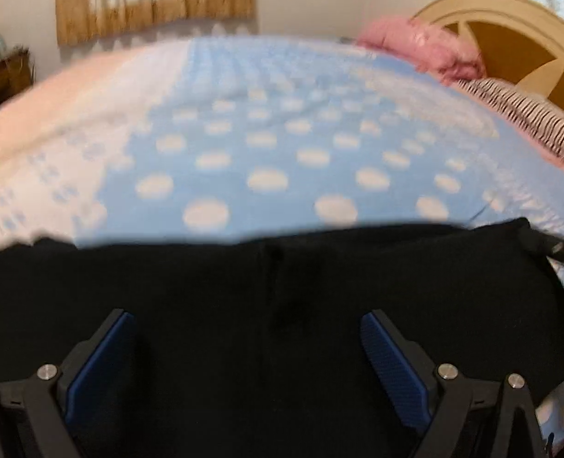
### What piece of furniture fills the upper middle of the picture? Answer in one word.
Bed

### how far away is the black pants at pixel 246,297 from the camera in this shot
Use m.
0.132 m.

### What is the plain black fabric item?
It is a piece of clothing that looks like a pair of pants.

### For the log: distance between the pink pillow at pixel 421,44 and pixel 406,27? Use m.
0.156 m.

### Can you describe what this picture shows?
Grippers are at a black piece of clothing in front of a bed with blue, white-dotted bedding, with a pink pillow or folded cloth at the back.

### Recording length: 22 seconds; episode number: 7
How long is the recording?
The recording is 22 seconds long.

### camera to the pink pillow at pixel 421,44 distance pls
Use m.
0.862 m.

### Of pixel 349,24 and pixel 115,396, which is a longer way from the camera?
Pixel 349,24.

